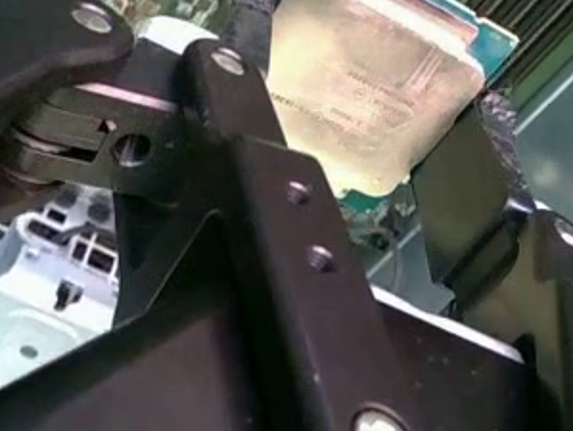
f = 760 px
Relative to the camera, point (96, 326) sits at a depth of 0.260 m.
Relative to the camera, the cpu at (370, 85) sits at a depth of 0.143 m.
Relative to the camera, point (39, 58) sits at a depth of 0.090 m.
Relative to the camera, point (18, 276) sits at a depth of 0.246 m.
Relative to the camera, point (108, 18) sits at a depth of 0.104 m.
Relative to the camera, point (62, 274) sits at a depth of 0.252 m.
